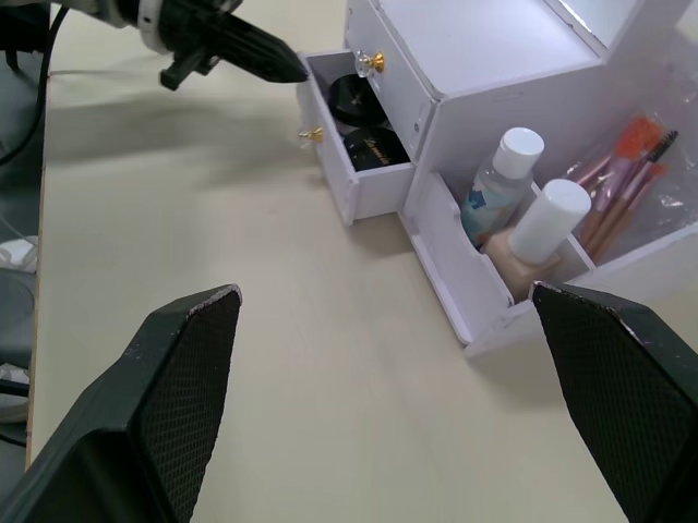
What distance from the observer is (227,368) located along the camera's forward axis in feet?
0.297

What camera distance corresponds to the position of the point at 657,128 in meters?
0.296

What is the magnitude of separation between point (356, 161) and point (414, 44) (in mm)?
92

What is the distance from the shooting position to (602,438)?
7.6 cm

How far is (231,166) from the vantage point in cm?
35.6

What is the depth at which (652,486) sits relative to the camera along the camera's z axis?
0.210 feet

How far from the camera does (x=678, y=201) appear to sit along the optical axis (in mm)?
289

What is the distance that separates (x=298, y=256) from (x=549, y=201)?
176 mm

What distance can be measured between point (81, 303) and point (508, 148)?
0.941 feet

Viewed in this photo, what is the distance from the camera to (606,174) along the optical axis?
0.308m

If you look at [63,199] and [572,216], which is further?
[63,199]

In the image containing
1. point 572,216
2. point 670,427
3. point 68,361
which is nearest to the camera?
point 670,427

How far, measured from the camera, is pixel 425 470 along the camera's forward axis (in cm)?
25.1

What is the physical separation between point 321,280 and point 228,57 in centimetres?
18.1

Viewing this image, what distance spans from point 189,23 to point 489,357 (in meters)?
0.315

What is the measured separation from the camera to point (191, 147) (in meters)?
0.363

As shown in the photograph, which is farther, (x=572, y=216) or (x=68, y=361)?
(x=68, y=361)

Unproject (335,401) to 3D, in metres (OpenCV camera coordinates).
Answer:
(-0.009, 0.090, 0.267)

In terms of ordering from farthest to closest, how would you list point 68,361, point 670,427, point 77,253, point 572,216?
point 77,253 > point 68,361 > point 572,216 > point 670,427

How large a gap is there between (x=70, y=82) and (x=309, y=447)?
387 mm

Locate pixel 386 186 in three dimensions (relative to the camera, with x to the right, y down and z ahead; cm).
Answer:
(2.6, -5.0, 30.2)

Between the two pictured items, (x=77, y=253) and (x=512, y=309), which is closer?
(x=512, y=309)

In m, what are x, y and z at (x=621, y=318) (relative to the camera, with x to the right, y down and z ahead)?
(0.047, 0.010, 0.073)
